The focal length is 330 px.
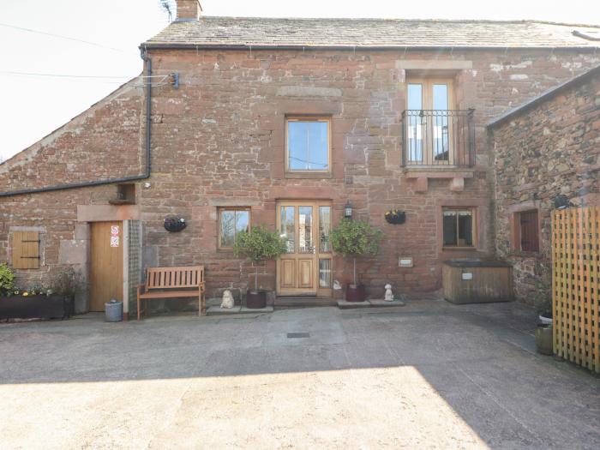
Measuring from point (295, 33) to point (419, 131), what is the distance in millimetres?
3969

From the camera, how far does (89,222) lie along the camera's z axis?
7.21 metres

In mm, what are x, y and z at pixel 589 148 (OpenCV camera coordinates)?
(4399, -1160, 4977)

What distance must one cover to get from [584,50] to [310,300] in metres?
8.39

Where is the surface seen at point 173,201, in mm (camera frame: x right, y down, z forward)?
(-2802, -513, 7254)

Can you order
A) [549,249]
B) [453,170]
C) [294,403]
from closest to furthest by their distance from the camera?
[294,403] → [549,249] → [453,170]

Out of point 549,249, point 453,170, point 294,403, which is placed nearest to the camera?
point 294,403

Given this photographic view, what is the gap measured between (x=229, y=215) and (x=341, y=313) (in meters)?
3.28

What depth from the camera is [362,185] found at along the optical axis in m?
7.38

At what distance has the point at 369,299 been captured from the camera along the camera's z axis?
7160 millimetres

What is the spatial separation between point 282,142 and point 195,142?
1.93m

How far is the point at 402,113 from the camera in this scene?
7.46m

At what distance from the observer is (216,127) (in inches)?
289

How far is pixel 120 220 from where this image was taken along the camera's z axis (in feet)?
23.9

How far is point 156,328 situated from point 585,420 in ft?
19.0

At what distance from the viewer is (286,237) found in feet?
24.5

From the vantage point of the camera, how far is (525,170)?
6418 millimetres

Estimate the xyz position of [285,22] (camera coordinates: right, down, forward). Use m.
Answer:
(-0.39, -5.52, 8.94)

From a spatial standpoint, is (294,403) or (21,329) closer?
(294,403)

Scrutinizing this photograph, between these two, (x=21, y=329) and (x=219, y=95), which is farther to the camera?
(x=219, y=95)

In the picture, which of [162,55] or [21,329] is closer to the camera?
[21,329]

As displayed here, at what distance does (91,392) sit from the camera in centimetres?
338

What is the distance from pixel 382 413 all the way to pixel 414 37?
27.3 feet
